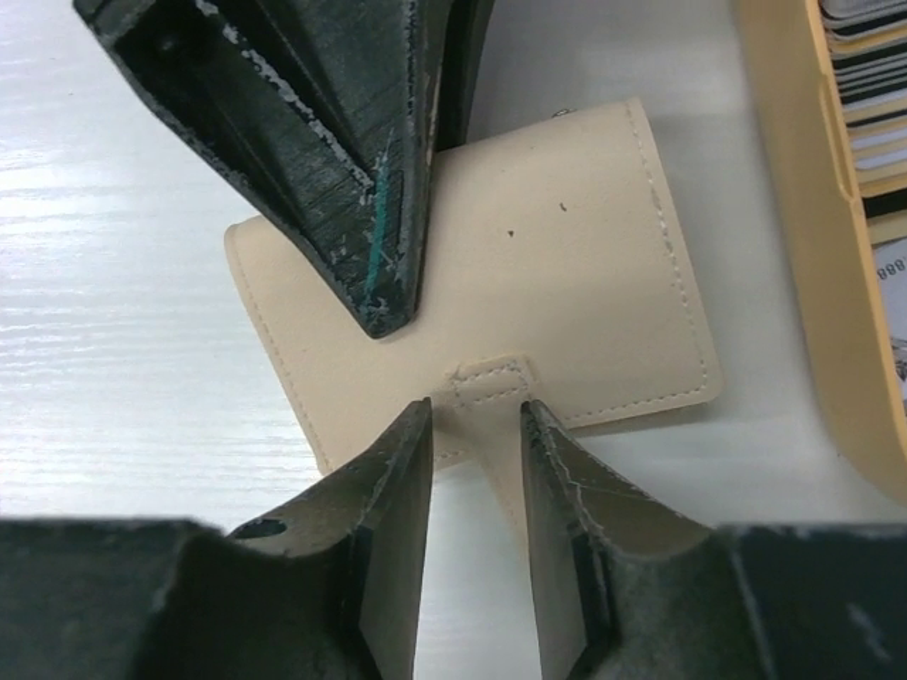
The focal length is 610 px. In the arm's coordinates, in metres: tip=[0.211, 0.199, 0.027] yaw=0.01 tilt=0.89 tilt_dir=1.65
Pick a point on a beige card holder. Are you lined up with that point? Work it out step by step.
Beige card holder: pixel (561, 319)
Where the gripper would land if it went straight down: (475, 410)
Gap right in the image: about 0.020 m
Gap up in the image: about 0.022 m
Image right, in the arm's axes = (cos(yaw), sin(yaw)) = (cos(0.01), sin(0.01)) = (1.000, 0.010)
Image up, in the arm's axes = (-sin(yaw), cos(yaw)) = (-0.010, 1.000)
Move = gap right * image right + gap up * image up = 0.020 * (1.000, 0.010) + 0.022 * (-0.010, 1.000) = (0.020, 0.022) m
Goal = tip + move = (0.211, 0.199) + (0.020, 0.022) = (0.231, 0.221) m
Length of the move = sqrt(0.020^2 + 0.022^2) = 0.030 m
Lined up (within 0.02 m)? 0.030 >= 0.02, so no
